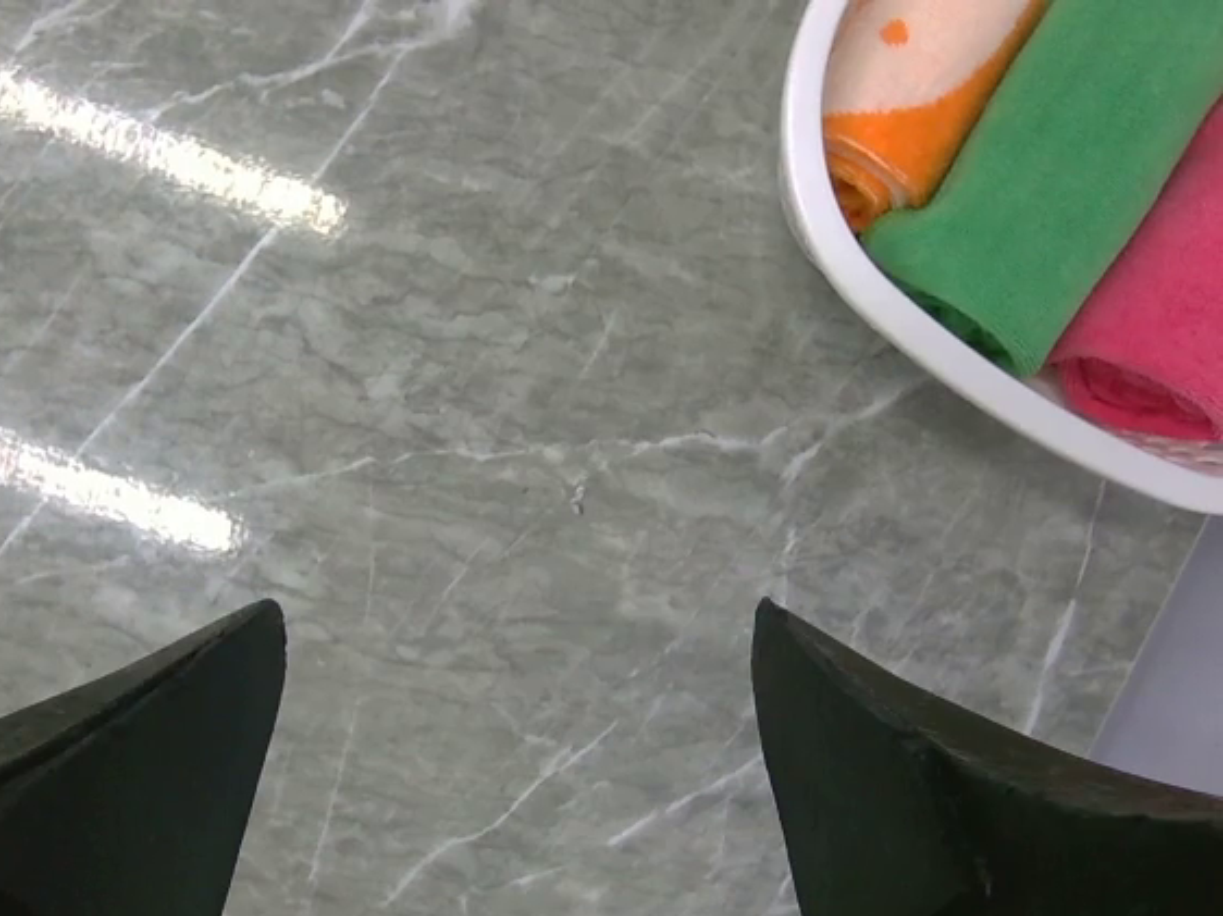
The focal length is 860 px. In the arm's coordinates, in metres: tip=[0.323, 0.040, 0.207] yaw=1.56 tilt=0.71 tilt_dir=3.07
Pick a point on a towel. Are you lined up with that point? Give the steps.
Towel: at (1104, 96)
Where the gripper would land if it went straight down: (509, 479)
Offset right in the image ≈ 0.187 m
Offset up in the image ≈ 0.128 m
Image right, in the arm's axes = (cos(yaw), sin(yaw)) = (cos(1.56), sin(1.56)) = (0.011, 1.000)
Image up, in the arm's axes = (-sin(yaw), cos(yaw)) = (-1.000, 0.011)
Move = offset right * image right + offset up * image up = 0.187 * (0.011, 1.000) + 0.128 * (-1.000, 0.011) = (-0.126, 0.188) m
Goal = tip + move = (0.323, 0.040) + (-0.126, 0.188) = (0.197, 0.228) m
Distance to move = sqrt((-0.126)^2 + 0.188^2) = 0.226 m
Lined up (within 0.02 m)? 0.226 >= 0.02, so no
